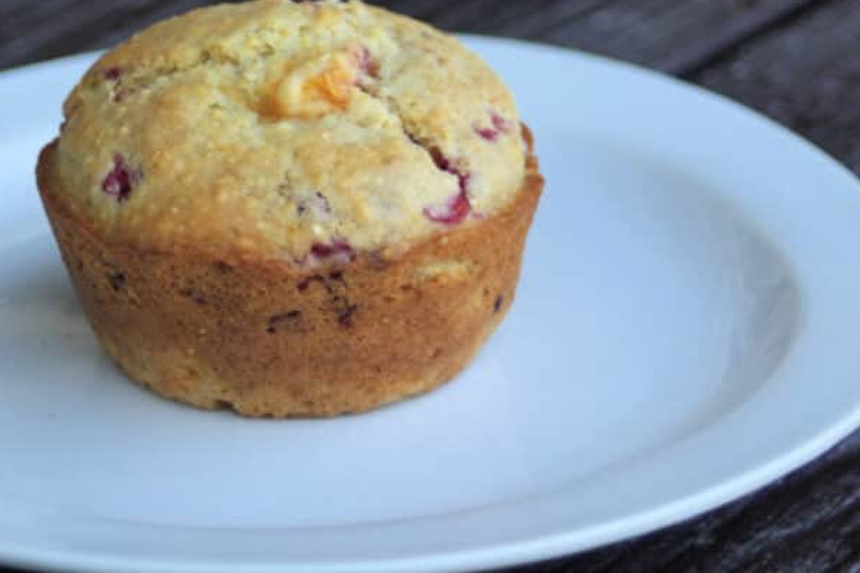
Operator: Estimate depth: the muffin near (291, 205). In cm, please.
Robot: 44.5 centimeters
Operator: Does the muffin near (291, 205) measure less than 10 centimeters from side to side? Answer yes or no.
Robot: yes
